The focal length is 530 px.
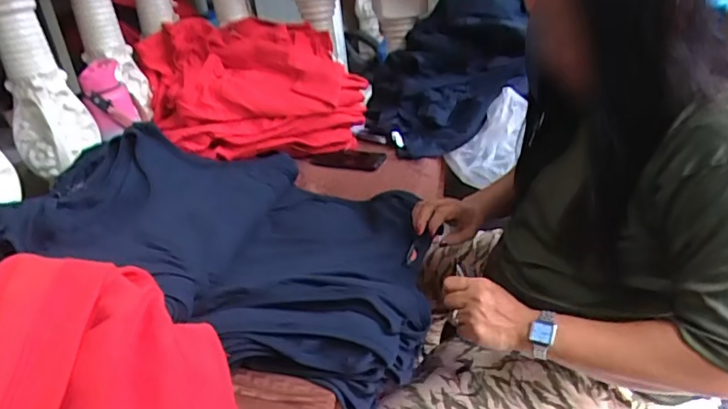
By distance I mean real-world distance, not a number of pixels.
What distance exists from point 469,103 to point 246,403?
2.903 ft

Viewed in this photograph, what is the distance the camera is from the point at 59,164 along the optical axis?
101.0cm

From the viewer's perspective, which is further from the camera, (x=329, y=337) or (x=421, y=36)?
(x=421, y=36)

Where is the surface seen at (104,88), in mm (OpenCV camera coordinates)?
(-525, -236, 1072)

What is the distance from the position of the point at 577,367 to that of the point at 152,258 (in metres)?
0.56

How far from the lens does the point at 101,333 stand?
0.857ft

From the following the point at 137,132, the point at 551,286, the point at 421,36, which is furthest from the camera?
the point at 421,36

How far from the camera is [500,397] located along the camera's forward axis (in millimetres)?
723

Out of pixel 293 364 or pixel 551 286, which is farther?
pixel 551 286

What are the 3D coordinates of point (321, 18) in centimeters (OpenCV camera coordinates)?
(-11.7, -51.5, 146.0)

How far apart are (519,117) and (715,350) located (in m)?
0.72

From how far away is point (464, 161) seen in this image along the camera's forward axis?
3.991 ft

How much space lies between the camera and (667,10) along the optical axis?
539mm

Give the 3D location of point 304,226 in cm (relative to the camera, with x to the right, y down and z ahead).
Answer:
(-10.1, 3.7, 89.4)

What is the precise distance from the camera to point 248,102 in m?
1.20

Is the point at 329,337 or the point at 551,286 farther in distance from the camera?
the point at 551,286

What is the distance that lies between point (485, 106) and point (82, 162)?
2.824 ft

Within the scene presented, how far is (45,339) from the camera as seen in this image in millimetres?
261

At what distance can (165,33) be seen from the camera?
128.5 cm

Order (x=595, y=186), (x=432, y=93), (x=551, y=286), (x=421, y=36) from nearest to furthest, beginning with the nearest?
(x=595, y=186), (x=551, y=286), (x=432, y=93), (x=421, y=36)

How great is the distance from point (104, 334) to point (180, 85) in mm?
1030

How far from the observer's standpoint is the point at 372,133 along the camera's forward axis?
1295mm

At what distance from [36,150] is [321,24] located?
0.79 metres
